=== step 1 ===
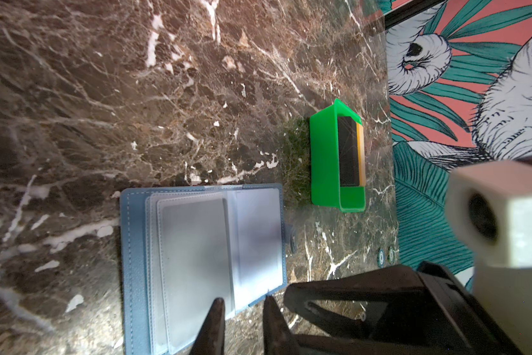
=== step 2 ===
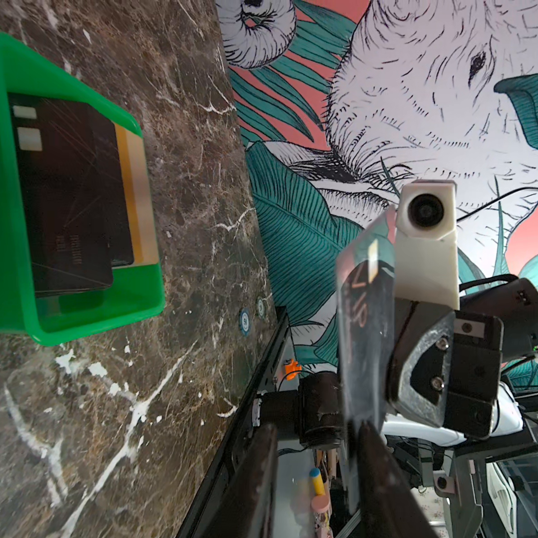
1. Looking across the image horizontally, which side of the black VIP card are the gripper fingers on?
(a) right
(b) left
a
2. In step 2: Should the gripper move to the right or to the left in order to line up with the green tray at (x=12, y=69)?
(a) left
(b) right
a
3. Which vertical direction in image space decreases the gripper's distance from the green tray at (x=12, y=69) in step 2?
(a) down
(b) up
b
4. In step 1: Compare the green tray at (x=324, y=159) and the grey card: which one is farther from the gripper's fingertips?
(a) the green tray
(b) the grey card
a
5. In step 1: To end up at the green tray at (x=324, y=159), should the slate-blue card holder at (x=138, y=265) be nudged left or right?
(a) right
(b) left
a
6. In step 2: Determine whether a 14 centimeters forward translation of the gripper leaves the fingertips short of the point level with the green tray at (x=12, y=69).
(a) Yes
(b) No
b
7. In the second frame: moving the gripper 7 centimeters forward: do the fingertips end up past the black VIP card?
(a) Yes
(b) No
b
